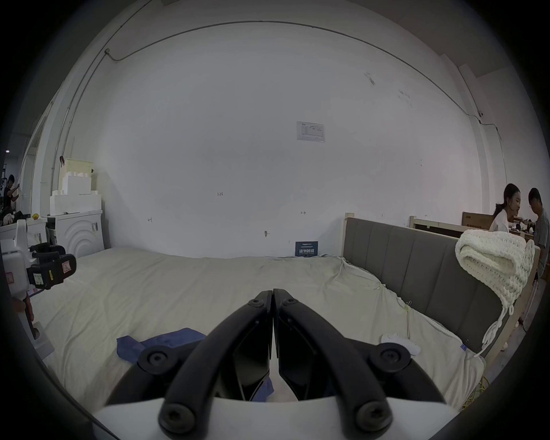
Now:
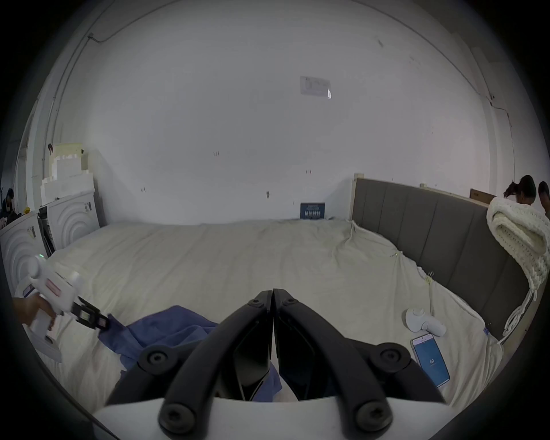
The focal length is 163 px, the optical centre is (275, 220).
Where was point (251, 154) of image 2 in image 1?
[252, 197]
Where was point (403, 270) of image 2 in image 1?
[384, 301]
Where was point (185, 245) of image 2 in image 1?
[190, 276]
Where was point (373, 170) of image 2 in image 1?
[363, 208]
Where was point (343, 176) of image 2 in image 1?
[335, 216]
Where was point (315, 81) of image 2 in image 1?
[311, 127]
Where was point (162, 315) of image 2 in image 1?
[174, 335]
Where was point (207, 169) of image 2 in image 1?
[211, 207]
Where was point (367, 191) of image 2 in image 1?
[355, 230]
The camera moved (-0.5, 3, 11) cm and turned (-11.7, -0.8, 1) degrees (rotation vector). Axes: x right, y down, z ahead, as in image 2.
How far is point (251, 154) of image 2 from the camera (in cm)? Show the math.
Same point in image 1: (252, 197)
Lens distortion: small
Without the rotation = (252, 197) rotated by (11.7, 0.8, -1) degrees = (252, 162)
Parallax in y = 162 - 154 = 8 px, too small to triangulate
Depth ~ 99.3 cm
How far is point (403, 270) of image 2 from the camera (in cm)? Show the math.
Same point in image 1: (384, 301)
Lens distortion: too large to triangulate
Depth ~ 43.5 cm
